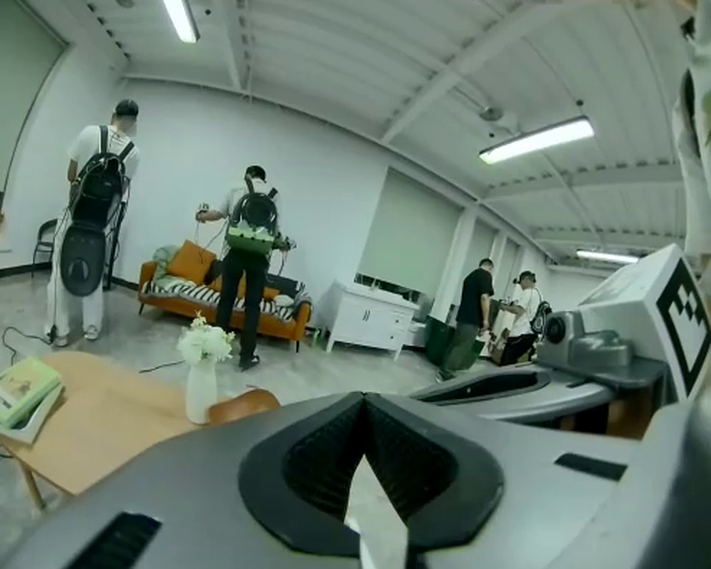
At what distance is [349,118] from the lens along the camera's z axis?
2.286 meters

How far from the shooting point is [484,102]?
1.463m

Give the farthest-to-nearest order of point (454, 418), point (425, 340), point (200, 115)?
1. point (425, 340)
2. point (200, 115)
3. point (454, 418)

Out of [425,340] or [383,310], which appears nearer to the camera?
[383,310]

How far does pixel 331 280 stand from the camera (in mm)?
2772

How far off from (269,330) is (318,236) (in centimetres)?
127.4

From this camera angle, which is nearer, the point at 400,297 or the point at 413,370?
the point at 413,370

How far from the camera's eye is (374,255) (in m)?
3.000

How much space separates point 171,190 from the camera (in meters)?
2.003

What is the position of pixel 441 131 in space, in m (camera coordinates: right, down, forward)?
(0.983, -1.779, 2.132)

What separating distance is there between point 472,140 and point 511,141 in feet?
2.336

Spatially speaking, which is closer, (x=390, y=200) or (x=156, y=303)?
(x=156, y=303)

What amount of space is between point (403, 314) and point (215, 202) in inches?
102.87

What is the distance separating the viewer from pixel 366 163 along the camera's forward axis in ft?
8.641

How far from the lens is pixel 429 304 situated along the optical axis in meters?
3.498

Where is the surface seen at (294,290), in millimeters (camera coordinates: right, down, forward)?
(-717, 66, 2495)

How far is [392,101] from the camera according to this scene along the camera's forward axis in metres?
1.911

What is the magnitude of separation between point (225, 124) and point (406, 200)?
2.572 m

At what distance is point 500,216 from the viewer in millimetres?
3411

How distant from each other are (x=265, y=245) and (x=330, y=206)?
4.877 ft

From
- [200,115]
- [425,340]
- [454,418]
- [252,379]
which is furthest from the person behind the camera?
[425,340]

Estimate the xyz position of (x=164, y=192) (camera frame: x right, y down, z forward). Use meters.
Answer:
(-2.238, -1.094, 1.976)

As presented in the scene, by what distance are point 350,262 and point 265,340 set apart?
1.403 metres
